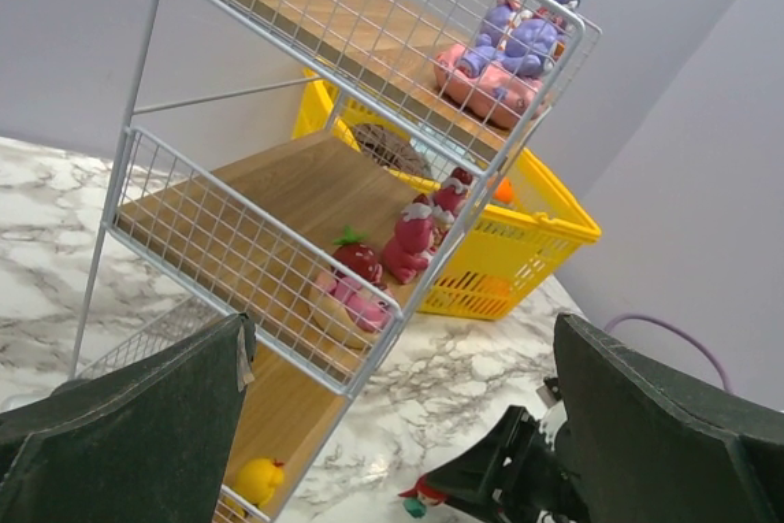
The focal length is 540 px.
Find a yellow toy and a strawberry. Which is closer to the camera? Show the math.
Yellow toy: at (262, 475), depth ≈ 45.2 cm
Strawberry: at (353, 252), depth ≈ 34.8 cm
Comparison: 34.8 < 45.2
Closer to the camera: strawberry
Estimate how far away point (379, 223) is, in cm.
49.2
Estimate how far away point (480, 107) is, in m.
0.280
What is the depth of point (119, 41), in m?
0.689
